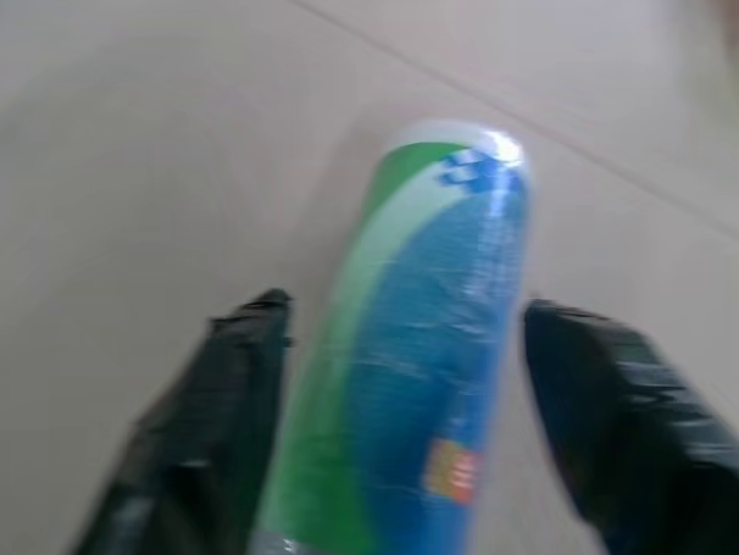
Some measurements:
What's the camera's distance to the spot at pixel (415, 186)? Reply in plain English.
Measured from the camera, the spot at pixel (415, 186) is 13.2 centimeters away.

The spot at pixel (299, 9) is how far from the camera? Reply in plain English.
The distance from the camera to the spot at pixel (299, 9) is 21.4 centimeters.

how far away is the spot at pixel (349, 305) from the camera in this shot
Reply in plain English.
From the viewpoint of this photo, the spot at pixel (349, 305) is 11.8 centimeters away.

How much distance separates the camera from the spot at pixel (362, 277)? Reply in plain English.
In camera coordinates, the spot at pixel (362, 277) has a depth of 12.1 centimeters.

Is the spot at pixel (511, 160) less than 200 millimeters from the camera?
yes

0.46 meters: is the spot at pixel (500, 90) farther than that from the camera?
no

